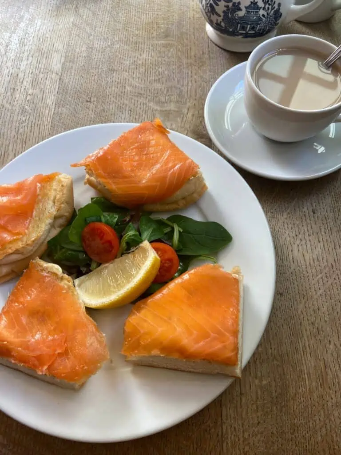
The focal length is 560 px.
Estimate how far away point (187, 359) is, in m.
0.380
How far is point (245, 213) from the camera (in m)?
0.431
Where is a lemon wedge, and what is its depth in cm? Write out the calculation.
Pixel: (119, 279)
Edge pixels: (81, 300), (158, 257)
Size in pixels = √((158 − 81)² + (300 − 257)²) = 88 px
Physical size ≈ 6.4 cm
Distance = focal length × physical size ÷ size in pixels = 560 × 6.4 ÷ 88 = 40.7 cm
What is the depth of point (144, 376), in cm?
38.6
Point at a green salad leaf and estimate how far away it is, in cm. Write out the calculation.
Pixel: (200, 235)
Edge pixels: (167, 220), (228, 243)
Size in pixels = √((228 − 167)² + (243 − 220)²) = 65 px
Physical size ≈ 5.0 cm
Distance = focal length × physical size ÷ size in pixels = 560 × 5.0 ÷ 65 = 43.1 cm
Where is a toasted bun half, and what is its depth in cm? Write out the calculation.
Pixel: (169, 203)
Edge pixels: (84, 182), (201, 195)
Size in pixels = √((201 − 84)² + (195 − 182)²) = 118 px
Physical size ≈ 9.3 cm
Distance = focal length × physical size ÷ size in pixels = 560 × 9.3 ÷ 118 = 44.1 cm
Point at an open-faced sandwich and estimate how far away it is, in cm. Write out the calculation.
Pixel: (145, 170)
Edge pixels: (71, 165), (205, 183)
Size in pixels = √((205 − 71)² + (183 − 165)²) = 135 px
Physical size ≈ 10.7 cm
Distance = focal length × physical size ÷ size in pixels = 560 × 10.7 ÷ 135 = 44.4 cm
